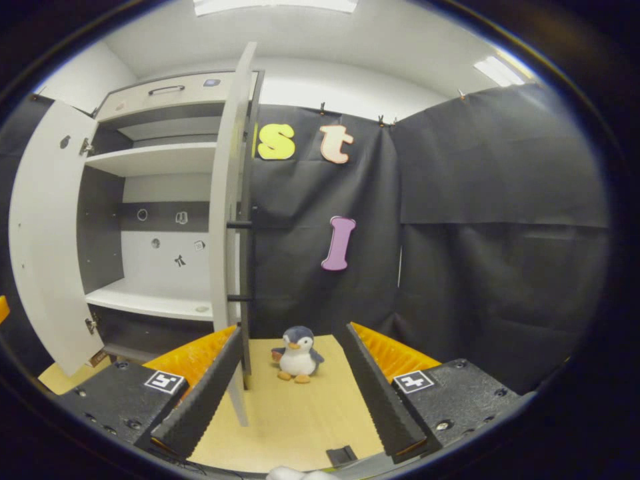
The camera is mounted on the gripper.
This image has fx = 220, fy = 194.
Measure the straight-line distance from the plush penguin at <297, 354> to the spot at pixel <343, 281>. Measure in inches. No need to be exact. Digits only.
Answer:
21
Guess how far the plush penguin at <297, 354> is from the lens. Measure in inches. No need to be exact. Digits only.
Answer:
25
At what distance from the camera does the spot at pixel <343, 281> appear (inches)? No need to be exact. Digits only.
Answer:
43
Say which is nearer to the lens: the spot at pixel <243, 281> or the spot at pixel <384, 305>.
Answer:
spot at pixel <243, 281>
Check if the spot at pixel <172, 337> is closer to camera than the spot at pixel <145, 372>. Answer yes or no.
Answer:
No
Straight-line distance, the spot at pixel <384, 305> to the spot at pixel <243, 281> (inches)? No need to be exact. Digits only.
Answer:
37
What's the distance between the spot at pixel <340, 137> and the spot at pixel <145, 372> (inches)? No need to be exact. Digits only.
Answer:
48
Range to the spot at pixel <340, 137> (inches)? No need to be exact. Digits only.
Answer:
40
